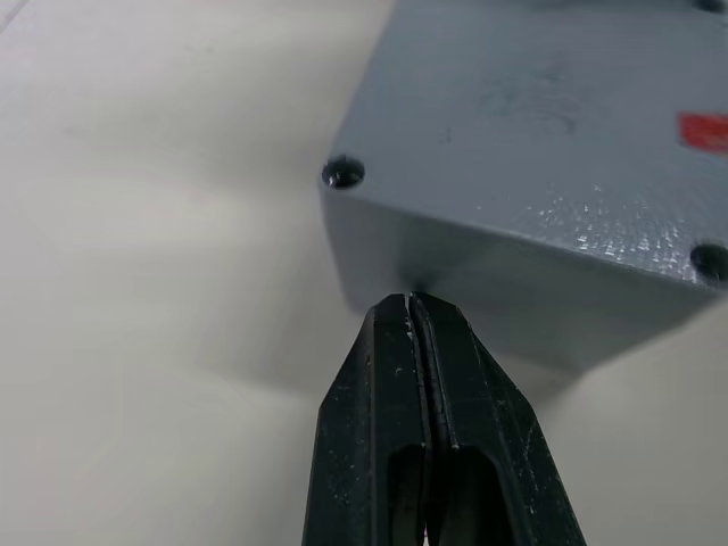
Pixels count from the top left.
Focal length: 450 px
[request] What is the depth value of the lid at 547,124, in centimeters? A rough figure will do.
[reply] 8 centimeters
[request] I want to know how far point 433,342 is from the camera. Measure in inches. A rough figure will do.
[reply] 3 inches
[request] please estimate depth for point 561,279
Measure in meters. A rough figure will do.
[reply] 0.08 meters
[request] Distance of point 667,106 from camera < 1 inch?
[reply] no
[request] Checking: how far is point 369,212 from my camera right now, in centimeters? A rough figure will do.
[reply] 8 centimeters
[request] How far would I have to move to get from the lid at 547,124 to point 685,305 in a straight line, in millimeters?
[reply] 39 millimeters
